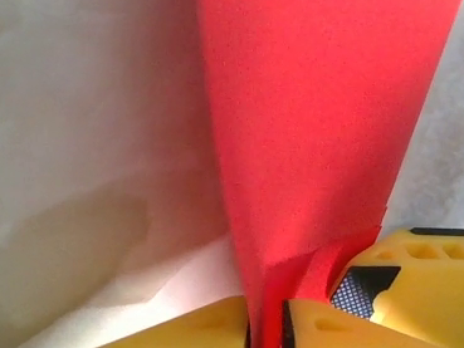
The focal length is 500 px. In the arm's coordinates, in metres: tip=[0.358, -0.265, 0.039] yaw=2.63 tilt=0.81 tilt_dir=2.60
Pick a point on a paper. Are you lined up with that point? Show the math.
Paper: pixel (340, 49)
Spot straight below the gripper: (196, 264)
Offset right in the image ≈ 0.041 m
Offset up in the image ≈ 0.040 m
Image right, in the arm's axes = (cos(yaw), sin(yaw)) = (cos(2.63), sin(2.63)) = (-0.872, 0.490)
Image up, in the arm's axes = (-sin(yaw), cos(yaw)) = (-0.490, -0.872)
Move = offset right · image right + offset up · image up = 0.041 · (-0.872, 0.490) + 0.040 · (-0.490, -0.872) = (-0.055, -0.015) m
Target = tip + move = (0.358, -0.265) + (-0.055, -0.015) = (0.303, -0.280) m
Length of the move = √((-0.055)² + (-0.015)²) = 0.057 m
Lined up (within 0.02 m)? 0.057 ≥ 0.02, so no
